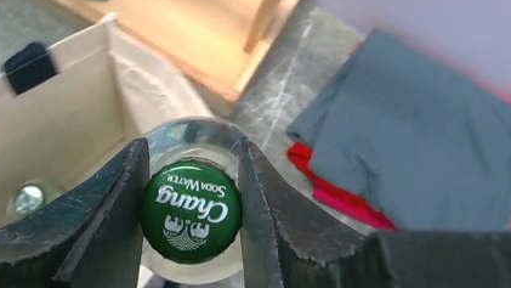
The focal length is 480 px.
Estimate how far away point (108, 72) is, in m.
0.424
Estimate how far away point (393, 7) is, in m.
0.640
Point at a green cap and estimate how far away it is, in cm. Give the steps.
Pixel: (191, 208)
Edges: (191, 159), (191, 263)
Apparent span = 263 − 159 = 104 px
Actual span ≈ 2.6 cm
Distance = focal length × actual span ÷ apparent span = 480 × 2.6 ÷ 104 = 12.0 cm
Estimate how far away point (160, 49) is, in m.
0.601
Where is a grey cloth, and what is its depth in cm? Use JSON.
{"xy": [401, 130], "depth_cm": 58.6}
